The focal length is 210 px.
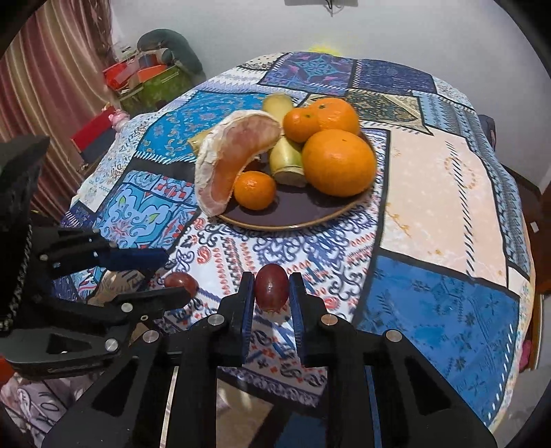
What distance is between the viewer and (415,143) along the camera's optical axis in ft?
0.734

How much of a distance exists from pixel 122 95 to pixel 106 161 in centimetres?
136.3

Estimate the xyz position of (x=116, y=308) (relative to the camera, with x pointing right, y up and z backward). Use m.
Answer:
(-0.087, -0.045, -0.092)

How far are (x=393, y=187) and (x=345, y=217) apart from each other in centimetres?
7.2

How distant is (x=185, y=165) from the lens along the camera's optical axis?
260mm

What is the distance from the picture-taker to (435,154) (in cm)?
20.6

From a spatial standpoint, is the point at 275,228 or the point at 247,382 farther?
the point at 275,228

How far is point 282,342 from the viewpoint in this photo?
129 millimetres

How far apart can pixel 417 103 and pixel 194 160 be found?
1.467ft

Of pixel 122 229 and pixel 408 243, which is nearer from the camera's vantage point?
pixel 408 243

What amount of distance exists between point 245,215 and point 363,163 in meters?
0.110

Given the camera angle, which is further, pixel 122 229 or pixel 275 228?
pixel 122 229

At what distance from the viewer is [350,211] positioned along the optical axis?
184mm

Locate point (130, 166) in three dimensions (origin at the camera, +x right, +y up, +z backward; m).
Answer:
(-0.244, 0.109, -0.307)

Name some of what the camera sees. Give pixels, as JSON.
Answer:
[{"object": "striped curtain", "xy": [44, 86]}]

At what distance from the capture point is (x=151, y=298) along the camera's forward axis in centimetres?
11.4

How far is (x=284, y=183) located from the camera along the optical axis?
0.203 m

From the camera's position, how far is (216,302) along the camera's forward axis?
15.2 cm
